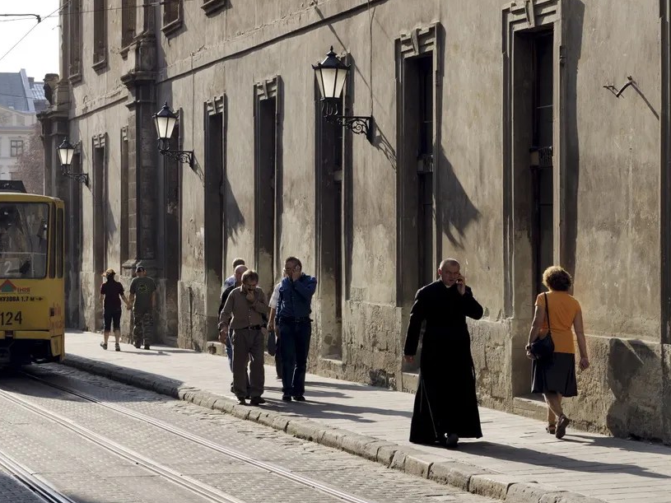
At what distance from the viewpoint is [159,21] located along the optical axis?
100 ft

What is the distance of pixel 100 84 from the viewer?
1419 inches

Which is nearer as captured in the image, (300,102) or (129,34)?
(300,102)

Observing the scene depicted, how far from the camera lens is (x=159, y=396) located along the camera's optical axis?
19.8 meters

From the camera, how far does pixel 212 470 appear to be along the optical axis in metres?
12.3

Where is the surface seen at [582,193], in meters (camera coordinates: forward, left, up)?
(14.38, -2.35, 0.56)

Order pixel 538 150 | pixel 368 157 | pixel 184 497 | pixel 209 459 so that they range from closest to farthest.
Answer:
pixel 184 497 < pixel 209 459 < pixel 538 150 < pixel 368 157

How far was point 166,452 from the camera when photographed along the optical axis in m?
13.5

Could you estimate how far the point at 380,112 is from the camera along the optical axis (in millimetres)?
19357

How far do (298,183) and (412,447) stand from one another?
9927mm

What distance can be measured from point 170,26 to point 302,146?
831cm

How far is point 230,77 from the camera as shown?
25718 millimetres

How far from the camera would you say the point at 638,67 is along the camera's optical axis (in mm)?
13355

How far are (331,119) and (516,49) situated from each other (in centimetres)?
401

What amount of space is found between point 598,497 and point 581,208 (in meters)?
4.97

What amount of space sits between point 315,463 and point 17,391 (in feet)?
29.7

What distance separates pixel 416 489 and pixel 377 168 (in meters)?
8.66

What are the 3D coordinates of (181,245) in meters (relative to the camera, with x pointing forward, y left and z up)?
(29.06, 2.94, 0.11)

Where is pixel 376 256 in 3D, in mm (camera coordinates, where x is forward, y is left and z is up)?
(19487, -530, -63)

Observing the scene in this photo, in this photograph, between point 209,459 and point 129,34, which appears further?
point 129,34

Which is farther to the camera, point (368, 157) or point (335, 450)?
point (368, 157)

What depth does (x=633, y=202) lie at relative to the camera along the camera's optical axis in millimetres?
13443

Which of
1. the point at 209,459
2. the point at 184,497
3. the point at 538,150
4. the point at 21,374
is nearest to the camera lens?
the point at 184,497
